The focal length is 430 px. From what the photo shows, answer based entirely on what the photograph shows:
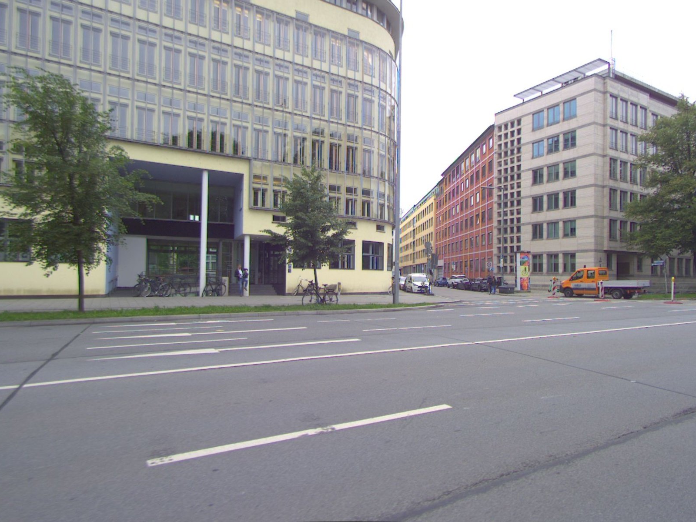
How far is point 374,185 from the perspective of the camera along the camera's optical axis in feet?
98.2

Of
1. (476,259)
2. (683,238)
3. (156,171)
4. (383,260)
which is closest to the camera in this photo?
(156,171)

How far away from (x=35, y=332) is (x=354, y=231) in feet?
70.3

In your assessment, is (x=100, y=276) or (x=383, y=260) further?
(x=383, y=260)

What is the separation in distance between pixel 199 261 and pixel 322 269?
762 centimetres

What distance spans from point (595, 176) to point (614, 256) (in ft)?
32.8

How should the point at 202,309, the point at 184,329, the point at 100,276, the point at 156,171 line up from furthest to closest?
the point at 156,171 > the point at 100,276 > the point at 202,309 > the point at 184,329

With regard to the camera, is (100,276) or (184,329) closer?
(184,329)

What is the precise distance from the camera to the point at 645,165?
127 feet

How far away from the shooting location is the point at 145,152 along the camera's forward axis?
893 inches

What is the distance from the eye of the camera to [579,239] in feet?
143

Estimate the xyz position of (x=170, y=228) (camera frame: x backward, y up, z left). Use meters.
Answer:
(-27.30, 1.97, 11.25)

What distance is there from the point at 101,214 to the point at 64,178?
1.46 m

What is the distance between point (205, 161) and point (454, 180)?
55.0 metres

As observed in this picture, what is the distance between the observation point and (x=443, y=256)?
78746mm

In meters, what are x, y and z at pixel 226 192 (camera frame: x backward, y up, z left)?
(-29.91, 4.60, 8.46)

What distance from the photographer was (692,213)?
34416mm

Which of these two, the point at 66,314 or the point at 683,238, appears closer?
the point at 66,314

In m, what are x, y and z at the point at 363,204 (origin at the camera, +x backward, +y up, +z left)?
(-29.46, 3.74, -1.06)

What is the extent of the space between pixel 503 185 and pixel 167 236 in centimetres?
3962

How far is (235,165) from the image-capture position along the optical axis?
2496 cm

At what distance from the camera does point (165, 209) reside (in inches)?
1162

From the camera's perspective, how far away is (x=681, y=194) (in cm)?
4145
